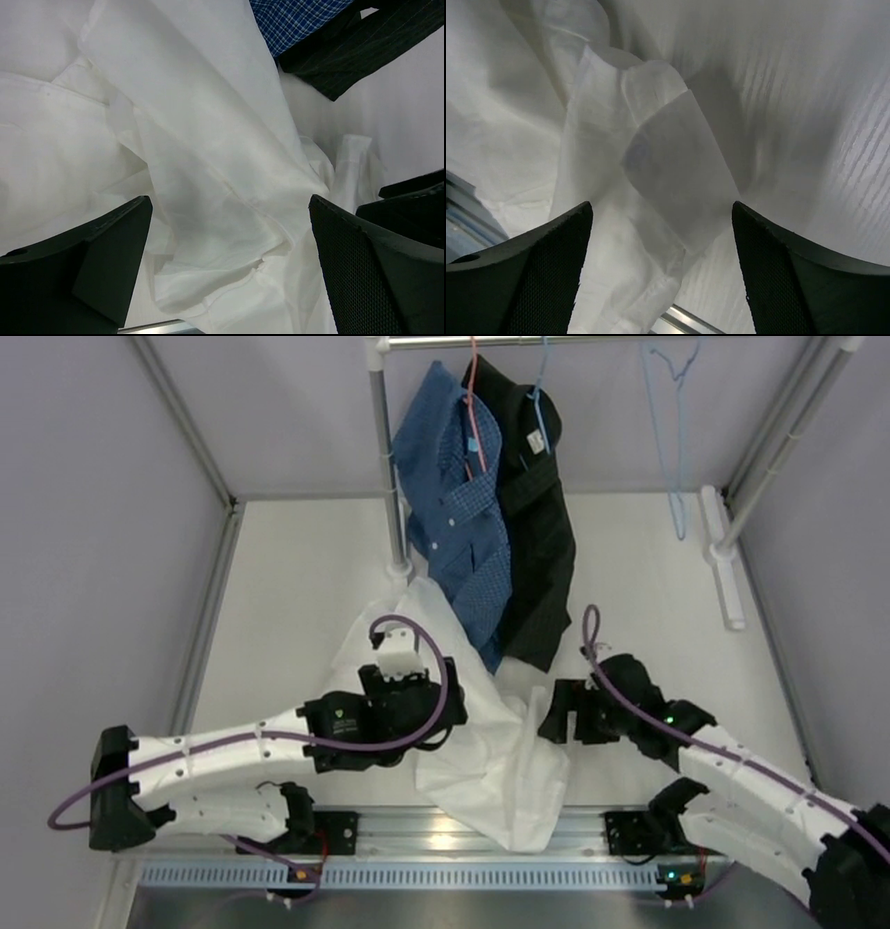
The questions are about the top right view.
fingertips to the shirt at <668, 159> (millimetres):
32
